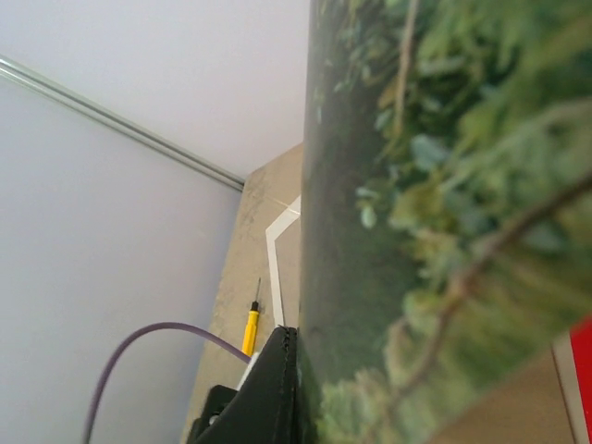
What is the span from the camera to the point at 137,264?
801 millimetres

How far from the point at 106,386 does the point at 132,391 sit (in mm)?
53

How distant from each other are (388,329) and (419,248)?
0.053ft

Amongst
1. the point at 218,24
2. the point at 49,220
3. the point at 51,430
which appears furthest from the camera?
the point at 49,220

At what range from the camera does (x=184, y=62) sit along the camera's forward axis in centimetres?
64.8

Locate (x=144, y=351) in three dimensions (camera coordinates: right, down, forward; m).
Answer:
(-0.324, 0.282, 0.768)

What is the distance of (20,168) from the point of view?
703mm

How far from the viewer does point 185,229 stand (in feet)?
2.93

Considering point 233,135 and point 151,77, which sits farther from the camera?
point 233,135

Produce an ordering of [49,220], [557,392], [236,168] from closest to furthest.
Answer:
1. [557,392]
2. [49,220]
3. [236,168]

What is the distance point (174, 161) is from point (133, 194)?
5.46 inches

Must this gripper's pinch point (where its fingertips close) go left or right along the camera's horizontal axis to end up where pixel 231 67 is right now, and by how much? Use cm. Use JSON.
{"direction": "left", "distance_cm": 11.6}

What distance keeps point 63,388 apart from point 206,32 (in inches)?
27.01

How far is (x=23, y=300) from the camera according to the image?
660 millimetres

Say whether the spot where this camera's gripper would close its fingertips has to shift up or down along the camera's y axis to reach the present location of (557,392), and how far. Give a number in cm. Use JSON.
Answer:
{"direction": "down", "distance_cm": 10.8}

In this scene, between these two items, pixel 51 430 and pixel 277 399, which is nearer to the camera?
pixel 277 399

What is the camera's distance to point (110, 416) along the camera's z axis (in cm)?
70.3

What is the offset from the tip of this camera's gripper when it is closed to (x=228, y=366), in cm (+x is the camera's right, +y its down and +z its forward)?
(-13.0, 24.9, 59.9)

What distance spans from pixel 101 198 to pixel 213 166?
0.28m

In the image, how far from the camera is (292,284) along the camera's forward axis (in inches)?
24.99

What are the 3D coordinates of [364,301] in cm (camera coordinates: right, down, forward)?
(1.3, 1.6, 7.1)

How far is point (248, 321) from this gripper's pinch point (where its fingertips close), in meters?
0.60

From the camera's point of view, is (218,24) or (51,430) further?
(51,430)

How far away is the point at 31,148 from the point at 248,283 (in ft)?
1.69

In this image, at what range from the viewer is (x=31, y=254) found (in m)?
0.68

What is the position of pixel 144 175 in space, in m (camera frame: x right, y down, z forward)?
(-0.360, -0.107, 0.858)

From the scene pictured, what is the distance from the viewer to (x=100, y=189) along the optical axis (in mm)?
789
